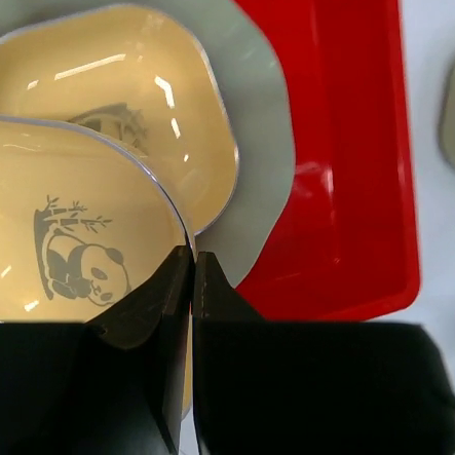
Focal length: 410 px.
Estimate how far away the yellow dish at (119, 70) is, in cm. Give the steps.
Actual size ≈ 14.5 cm
Edge pixels: (13, 32), (237, 155)
Size in the image = √((237 − 13)² + (155 − 32)²) = 256 px
Depth = focal length × actual size ÷ size in the image = 410 × 14.5 ÷ 256 = 23.2 cm
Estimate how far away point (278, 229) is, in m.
0.338
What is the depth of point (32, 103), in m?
0.238
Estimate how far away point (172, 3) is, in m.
0.238
